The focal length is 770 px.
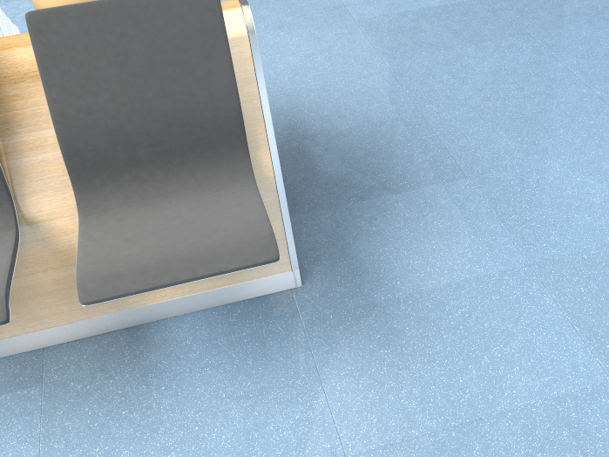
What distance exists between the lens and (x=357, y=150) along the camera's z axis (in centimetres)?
298

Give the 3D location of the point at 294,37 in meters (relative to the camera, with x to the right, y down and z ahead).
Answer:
(-0.05, -0.95, 3.80)

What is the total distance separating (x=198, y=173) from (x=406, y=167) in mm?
944

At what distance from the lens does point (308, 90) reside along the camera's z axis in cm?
338

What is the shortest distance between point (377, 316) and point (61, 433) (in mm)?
912

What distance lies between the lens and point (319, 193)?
110 inches

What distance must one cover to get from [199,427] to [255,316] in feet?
1.33

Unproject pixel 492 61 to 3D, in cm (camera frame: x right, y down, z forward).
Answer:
(85, -76, 344)

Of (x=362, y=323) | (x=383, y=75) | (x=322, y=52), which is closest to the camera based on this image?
(x=362, y=323)

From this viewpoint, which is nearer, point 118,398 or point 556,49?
point 118,398

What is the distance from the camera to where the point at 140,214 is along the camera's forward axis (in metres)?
2.14

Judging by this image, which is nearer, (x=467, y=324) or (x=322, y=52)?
(x=467, y=324)

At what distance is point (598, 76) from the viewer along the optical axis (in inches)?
128

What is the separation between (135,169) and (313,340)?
695 millimetres

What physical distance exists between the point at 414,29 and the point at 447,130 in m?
0.95

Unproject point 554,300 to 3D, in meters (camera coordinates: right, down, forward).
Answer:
(0.74, 0.21, 2.26)

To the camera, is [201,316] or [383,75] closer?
[201,316]

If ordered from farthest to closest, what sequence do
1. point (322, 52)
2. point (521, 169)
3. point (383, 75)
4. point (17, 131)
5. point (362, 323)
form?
point (322, 52), point (383, 75), point (521, 169), point (362, 323), point (17, 131)

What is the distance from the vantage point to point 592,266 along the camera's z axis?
2.36 metres

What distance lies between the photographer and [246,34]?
85.0 inches

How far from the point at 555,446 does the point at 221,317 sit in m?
1.02

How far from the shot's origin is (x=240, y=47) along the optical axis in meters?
2.17

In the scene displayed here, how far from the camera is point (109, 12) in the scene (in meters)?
2.02
